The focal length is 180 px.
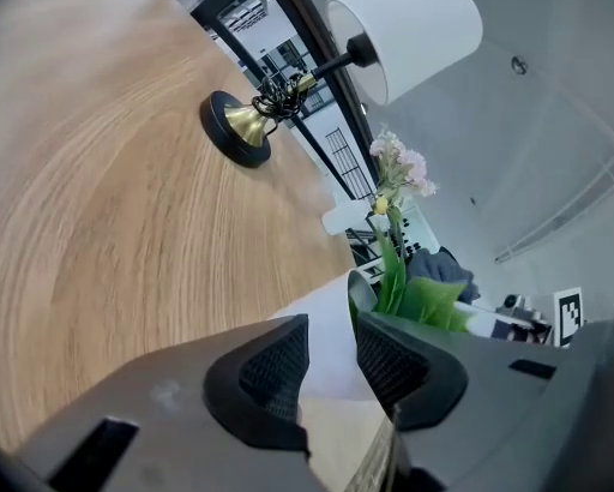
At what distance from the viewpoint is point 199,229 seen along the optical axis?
0.488ft

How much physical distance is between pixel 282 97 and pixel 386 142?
0.250 metres

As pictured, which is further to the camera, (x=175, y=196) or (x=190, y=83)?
(x=190, y=83)

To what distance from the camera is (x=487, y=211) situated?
292.7 cm

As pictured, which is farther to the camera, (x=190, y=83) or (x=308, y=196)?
(x=308, y=196)

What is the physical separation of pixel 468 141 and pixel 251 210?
4.251 metres

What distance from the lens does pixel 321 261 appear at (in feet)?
1.153

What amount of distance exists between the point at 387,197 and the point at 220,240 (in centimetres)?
37.6

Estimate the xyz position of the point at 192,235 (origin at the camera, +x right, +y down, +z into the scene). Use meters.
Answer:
(-0.096, -0.007, 0.141)

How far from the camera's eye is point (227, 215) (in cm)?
18.3

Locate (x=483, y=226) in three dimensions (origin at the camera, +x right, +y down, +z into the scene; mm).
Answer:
(4446, -390, 3339)

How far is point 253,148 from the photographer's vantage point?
0.759 ft

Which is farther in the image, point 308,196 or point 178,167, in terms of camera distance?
point 308,196

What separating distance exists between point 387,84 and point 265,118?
166 millimetres

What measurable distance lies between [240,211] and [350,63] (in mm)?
238

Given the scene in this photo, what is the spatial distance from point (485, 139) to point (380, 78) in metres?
3.791

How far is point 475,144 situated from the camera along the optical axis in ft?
7.247

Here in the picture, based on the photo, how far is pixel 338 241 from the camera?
0.508 metres

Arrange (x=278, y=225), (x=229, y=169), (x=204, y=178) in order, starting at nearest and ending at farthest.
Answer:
(x=204, y=178) < (x=229, y=169) < (x=278, y=225)

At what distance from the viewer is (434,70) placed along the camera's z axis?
0.132 metres

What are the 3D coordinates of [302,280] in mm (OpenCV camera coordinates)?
(-6, 50, 267)

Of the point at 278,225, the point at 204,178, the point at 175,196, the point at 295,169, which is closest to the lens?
the point at 175,196

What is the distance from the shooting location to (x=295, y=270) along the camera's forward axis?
0.259 m
